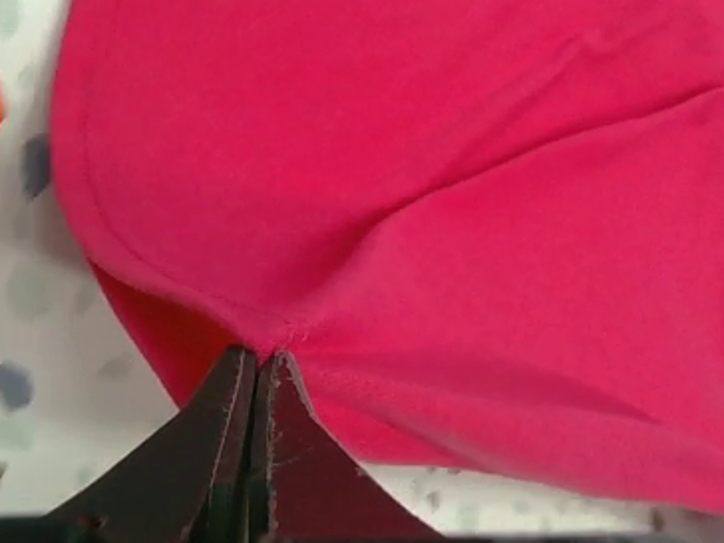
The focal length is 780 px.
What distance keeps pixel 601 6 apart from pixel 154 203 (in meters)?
0.30

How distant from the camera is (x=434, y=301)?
0.33 meters

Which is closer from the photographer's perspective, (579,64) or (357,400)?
(357,400)

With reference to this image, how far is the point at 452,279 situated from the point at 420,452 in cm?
7.5

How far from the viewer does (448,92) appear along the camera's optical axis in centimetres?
36.6

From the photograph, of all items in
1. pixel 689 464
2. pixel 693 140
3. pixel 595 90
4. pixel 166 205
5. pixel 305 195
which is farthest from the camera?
pixel 693 140

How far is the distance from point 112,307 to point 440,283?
13.9 centimetres

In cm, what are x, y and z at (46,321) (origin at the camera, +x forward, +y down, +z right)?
(25.2, 1.7, -10.6)

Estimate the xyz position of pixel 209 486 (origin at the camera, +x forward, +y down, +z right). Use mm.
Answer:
(83, 23, -16)

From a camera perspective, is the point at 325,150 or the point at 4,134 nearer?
the point at 4,134

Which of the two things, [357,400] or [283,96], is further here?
[283,96]

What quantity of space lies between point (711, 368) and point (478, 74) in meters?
0.21

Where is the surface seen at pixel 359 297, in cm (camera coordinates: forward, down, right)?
(30.1, 1.0, -0.2)

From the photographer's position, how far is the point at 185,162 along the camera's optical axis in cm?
27.8

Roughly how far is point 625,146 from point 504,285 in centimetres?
13.7

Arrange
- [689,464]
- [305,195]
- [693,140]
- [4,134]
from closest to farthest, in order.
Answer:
[4,134] < [305,195] < [689,464] < [693,140]

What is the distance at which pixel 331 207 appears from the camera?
1.039 ft

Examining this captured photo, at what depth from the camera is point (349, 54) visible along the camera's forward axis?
0.33 meters

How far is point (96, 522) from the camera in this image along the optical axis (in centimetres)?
7.0

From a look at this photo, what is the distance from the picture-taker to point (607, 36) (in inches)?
17.46

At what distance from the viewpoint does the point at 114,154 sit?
0.26 metres

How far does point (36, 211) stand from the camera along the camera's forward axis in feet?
0.82

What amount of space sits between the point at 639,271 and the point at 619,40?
13.4cm
